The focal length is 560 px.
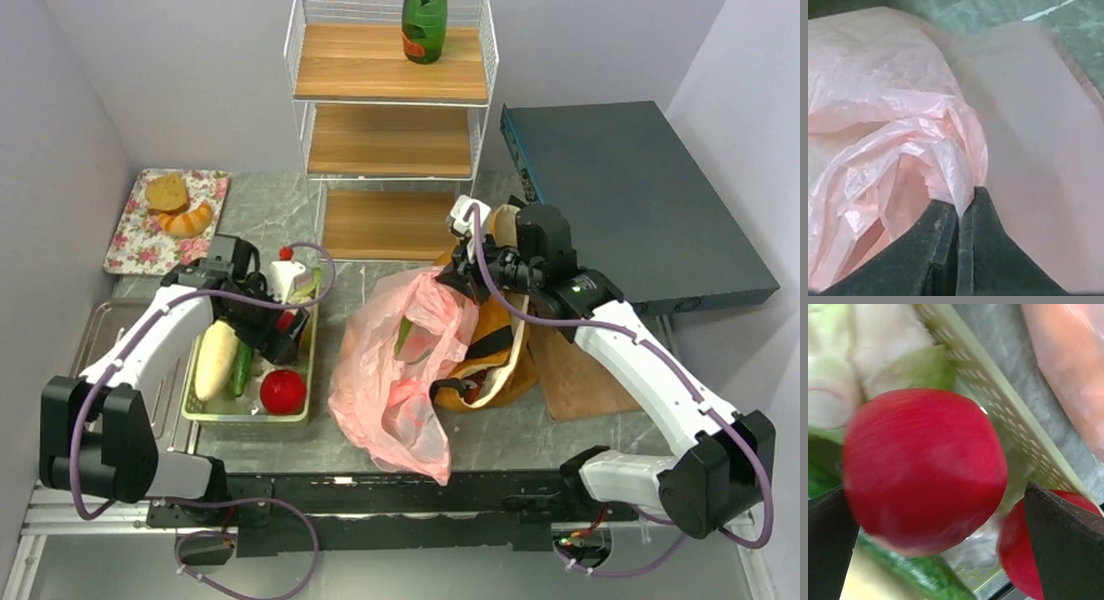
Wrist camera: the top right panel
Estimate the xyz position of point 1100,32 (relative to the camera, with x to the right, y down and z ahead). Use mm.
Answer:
(110, -87, 416)

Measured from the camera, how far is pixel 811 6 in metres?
0.42

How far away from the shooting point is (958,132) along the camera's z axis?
0.15m

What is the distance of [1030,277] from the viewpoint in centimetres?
8.6

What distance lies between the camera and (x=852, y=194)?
0.17m

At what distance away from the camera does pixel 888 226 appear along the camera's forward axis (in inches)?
6.25

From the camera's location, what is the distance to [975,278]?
3.35 inches

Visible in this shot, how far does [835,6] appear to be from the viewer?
0.42 metres

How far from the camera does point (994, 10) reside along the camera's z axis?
0.42 metres

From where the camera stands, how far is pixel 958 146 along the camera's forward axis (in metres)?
0.15
